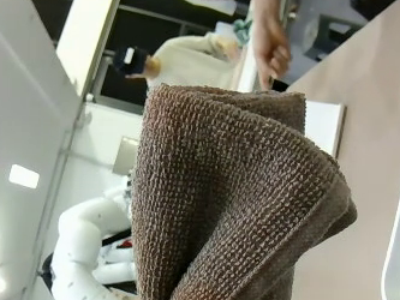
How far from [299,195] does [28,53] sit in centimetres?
413.8

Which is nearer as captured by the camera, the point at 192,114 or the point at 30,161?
the point at 192,114

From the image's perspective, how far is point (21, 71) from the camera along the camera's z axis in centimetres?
375.4

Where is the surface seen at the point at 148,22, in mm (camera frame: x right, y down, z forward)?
(-730, -1899, 6301)

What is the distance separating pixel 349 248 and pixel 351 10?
2708 mm

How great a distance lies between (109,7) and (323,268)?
5802 millimetres

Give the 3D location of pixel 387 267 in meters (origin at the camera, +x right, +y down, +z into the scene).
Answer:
(0.217, 0.128, 0.461)

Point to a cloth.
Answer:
(228, 205)

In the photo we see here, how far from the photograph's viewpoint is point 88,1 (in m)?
5.820

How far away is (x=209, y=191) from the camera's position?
126 mm

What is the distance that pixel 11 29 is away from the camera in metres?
3.302

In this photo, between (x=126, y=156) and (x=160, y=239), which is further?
(x=126, y=156)

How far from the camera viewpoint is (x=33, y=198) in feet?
16.599

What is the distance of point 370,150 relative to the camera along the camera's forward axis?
0.655 meters

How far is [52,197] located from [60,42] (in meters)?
2.162

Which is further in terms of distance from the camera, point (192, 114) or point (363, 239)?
point (363, 239)

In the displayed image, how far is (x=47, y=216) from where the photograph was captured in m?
5.794

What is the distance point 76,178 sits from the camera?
19.800ft
